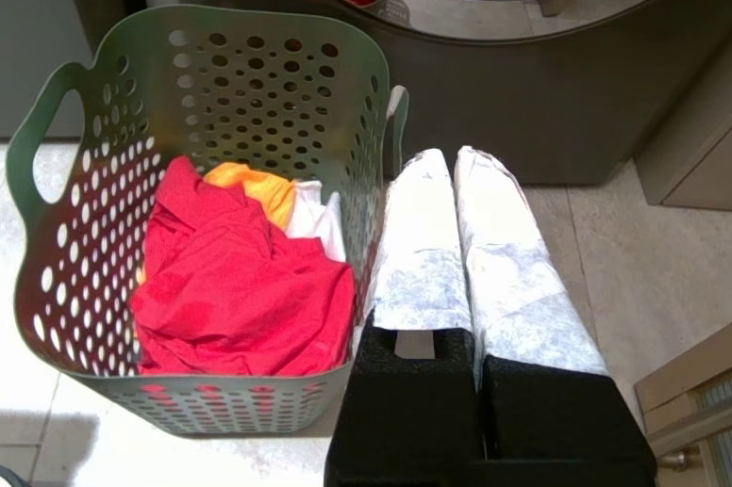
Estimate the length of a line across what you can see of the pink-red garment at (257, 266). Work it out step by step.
True size: about 22.9 cm
Opposite edges: (145, 265), (350, 268)
Size in the image = sqrt((350 - 145)^2 + (268 - 265)^2) = 205 px
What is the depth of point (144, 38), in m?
0.606
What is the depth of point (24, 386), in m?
0.660
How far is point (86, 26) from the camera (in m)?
0.685
